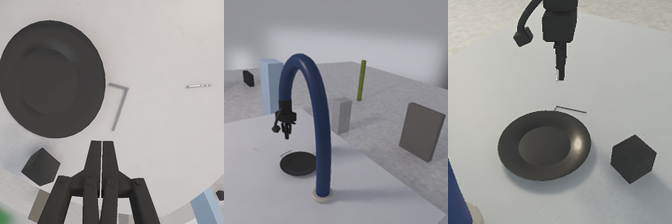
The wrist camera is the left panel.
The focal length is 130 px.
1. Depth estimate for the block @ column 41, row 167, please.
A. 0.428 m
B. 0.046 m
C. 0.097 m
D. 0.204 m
D
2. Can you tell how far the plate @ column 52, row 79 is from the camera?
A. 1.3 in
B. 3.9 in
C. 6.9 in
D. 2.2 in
C
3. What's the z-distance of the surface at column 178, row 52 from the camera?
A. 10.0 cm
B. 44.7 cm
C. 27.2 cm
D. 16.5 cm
D
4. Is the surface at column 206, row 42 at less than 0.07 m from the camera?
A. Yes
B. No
B
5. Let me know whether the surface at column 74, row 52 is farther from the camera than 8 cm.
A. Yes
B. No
A
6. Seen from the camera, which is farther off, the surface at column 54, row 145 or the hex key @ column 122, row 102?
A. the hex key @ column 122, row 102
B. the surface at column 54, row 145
B
